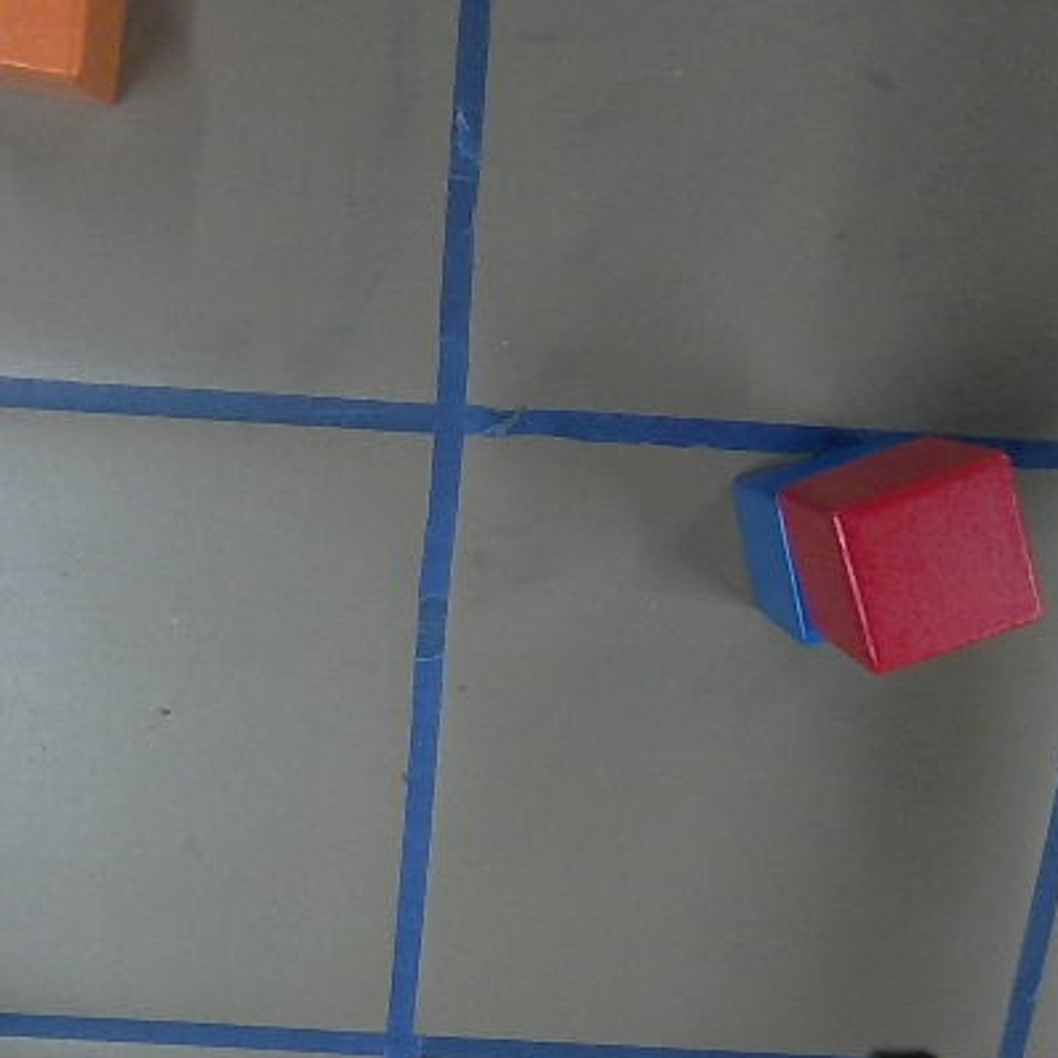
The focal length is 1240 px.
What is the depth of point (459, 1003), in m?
0.47
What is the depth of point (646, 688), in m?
0.44
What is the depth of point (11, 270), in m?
0.40
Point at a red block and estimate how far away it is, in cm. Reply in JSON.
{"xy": [907, 539], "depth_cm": 33.4}
